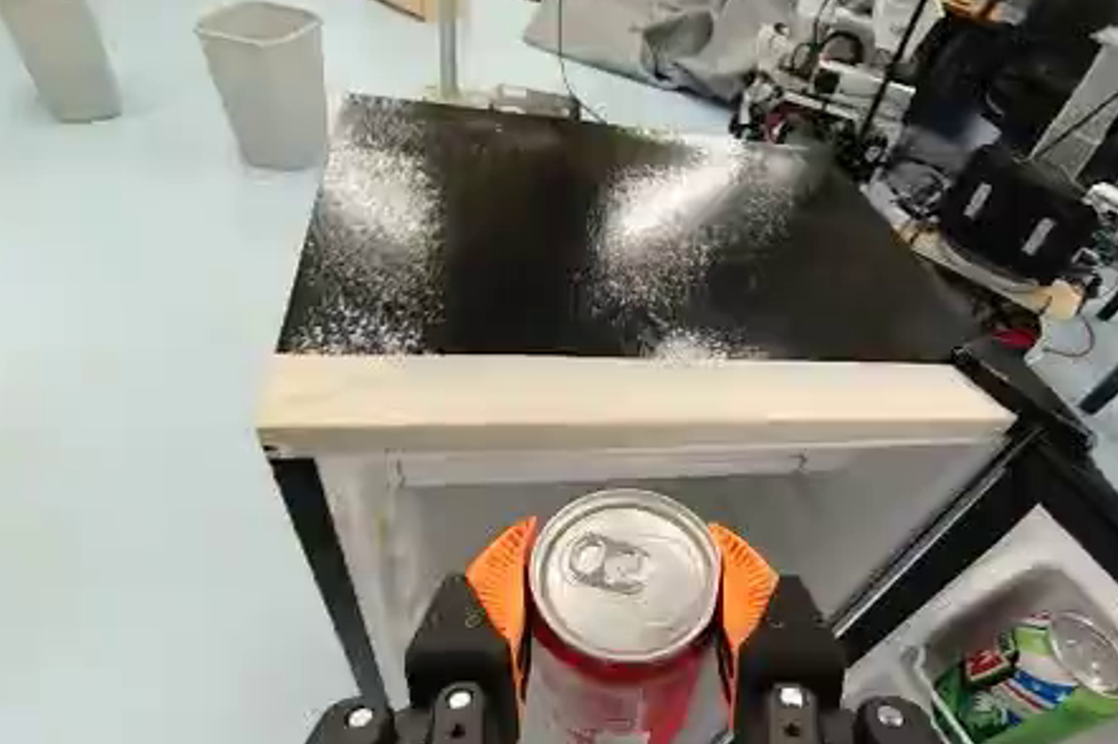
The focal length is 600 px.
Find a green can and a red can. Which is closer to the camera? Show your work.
Green can: at (1053, 676), depth ≈ 34.1 cm
Red can: at (626, 563), depth ≈ 16.1 cm
Depths: 16.1 < 34.1
Closer to the camera: red can
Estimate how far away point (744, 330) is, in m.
0.391
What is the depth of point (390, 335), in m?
0.326
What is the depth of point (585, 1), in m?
3.408
